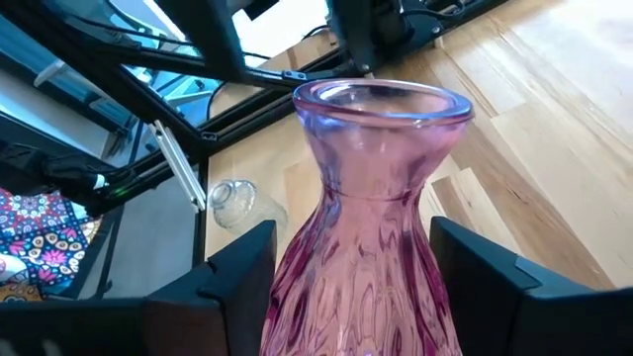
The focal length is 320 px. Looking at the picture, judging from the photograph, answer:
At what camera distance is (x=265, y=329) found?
3.51 inches

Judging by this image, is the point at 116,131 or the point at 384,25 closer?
the point at 384,25

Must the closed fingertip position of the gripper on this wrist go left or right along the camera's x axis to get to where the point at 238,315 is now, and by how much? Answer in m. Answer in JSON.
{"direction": "left", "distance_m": 0.027}

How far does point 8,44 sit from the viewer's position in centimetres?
206.4

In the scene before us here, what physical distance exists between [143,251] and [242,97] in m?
1.540

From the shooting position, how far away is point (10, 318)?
3.5 cm

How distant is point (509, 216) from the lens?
301 millimetres

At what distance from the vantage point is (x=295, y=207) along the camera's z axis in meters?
0.422

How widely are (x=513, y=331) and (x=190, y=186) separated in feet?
1.630

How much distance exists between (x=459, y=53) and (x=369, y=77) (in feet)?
0.413

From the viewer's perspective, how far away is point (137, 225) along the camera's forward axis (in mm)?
1911

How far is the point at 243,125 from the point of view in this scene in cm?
54.2

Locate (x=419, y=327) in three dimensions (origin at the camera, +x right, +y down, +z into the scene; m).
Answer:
(0.025, 0.039, 0.084)

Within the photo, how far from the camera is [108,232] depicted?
1.978 meters

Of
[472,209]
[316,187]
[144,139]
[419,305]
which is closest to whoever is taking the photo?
[419,305]

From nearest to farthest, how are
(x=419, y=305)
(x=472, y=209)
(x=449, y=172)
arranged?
1. (x=419, y=305)
2. (x=472, y=209)
3. (x=449, y=172)

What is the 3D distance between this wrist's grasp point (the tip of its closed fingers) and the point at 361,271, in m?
0.024

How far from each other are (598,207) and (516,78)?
0.569 feet

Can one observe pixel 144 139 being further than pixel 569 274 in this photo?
Yes

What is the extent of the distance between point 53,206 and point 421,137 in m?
2.346

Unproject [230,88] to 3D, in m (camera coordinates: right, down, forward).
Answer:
(-0.184, -0.178, 0.639)

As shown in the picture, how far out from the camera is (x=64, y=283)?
1.741 metres

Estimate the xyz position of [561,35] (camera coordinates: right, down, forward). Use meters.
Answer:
(0.282, -0.169, 0.376)

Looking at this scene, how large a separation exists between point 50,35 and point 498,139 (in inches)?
20.20

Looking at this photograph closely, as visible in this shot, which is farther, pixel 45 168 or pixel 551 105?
pixel 45 168

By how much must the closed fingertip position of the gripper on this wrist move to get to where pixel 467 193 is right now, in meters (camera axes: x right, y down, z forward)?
(0.138, -0.002, 0.221)

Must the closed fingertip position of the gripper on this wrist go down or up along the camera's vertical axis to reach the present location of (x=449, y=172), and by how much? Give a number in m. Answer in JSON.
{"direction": "up", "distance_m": 0.024}
